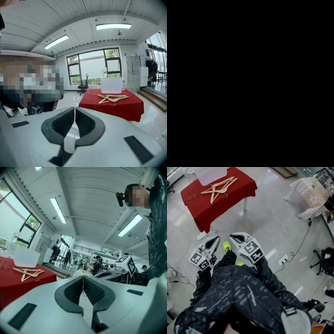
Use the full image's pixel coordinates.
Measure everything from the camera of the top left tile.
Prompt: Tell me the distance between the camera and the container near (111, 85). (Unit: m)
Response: 0.8 meters

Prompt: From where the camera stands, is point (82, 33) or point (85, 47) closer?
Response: point (82, 33)

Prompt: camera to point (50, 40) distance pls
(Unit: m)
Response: 1.7 meters

